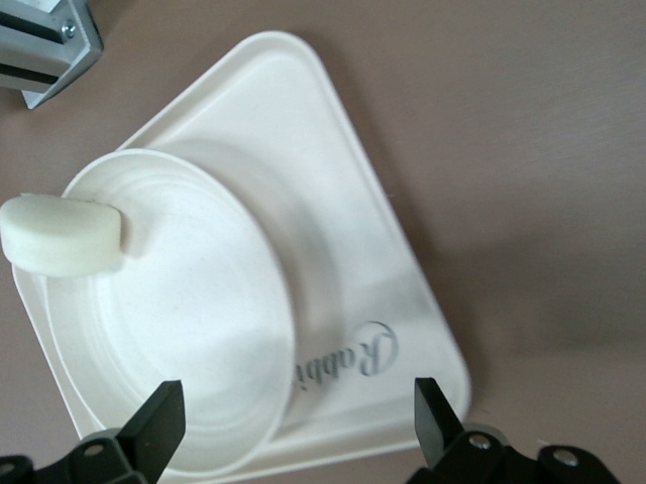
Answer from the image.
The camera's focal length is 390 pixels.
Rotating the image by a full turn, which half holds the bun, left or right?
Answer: left
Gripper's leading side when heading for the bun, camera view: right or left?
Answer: left
